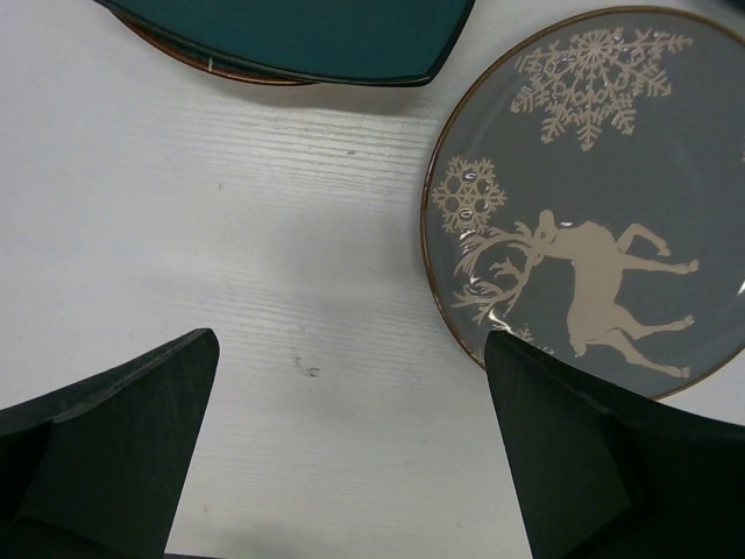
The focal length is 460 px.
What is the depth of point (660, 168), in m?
0.247
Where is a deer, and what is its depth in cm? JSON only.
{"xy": [598, 320], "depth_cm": 26.2}
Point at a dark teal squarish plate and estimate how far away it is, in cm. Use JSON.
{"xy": [345, 41], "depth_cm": 19.7}
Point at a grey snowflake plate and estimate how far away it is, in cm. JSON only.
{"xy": [583, 200], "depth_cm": 25.2}
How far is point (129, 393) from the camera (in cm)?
9.6
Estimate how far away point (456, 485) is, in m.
0.290
